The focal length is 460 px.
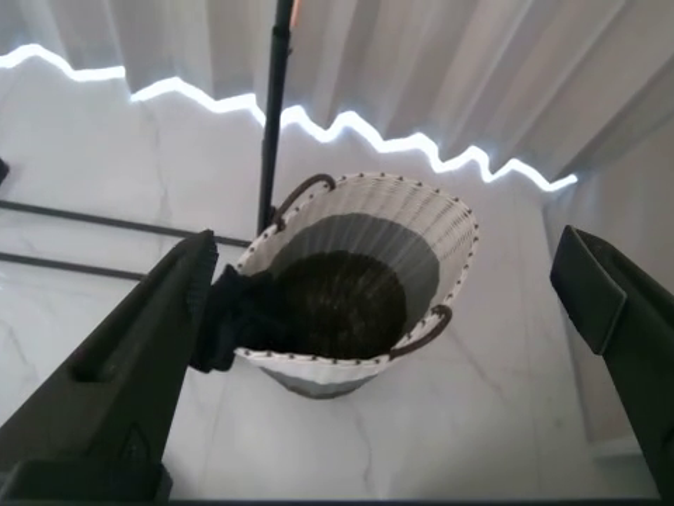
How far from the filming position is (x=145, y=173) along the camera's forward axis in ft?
4.265

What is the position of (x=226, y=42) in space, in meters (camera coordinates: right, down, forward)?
(-0.290, -0.555, 1.205)

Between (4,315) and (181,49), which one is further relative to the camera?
(181,49)

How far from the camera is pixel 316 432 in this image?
1.072m

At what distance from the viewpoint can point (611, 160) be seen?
4.378 ft

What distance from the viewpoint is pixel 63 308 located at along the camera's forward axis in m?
1.090

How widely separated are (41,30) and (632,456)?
1.993 metres

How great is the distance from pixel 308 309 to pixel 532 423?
0.679 meters

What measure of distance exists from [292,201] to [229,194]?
624 mm

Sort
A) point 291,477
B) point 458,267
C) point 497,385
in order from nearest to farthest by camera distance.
point 458,267, point 291,477, point 497,385

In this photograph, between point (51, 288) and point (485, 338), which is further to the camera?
point (485, 338)

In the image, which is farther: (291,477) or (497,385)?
(497,385)

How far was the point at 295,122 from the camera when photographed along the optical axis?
1442 mm

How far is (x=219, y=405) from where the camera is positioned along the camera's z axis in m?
1.063

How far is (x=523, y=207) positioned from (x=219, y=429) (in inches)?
45.81

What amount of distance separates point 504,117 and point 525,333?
2.085 ft

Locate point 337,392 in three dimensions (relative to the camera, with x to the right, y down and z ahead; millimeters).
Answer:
(3, 310, 1010)

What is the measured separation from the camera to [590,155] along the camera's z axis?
4.521 feet

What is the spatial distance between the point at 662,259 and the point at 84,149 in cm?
156.9

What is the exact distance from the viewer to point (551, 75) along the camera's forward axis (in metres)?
1.160

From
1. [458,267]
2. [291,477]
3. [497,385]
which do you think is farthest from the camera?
[497,385]

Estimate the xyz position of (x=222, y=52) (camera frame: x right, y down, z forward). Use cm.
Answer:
(-30.7, -54.0, 123.0)

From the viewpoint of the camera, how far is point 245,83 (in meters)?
1.336
